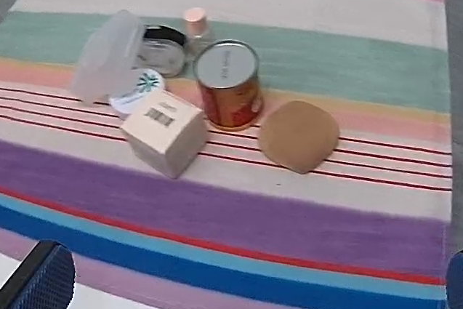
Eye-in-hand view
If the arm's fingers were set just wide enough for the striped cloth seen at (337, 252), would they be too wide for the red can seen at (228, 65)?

yes

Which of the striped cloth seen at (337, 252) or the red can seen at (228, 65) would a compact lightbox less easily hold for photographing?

the striped cloth

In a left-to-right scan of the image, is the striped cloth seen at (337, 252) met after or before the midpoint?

after

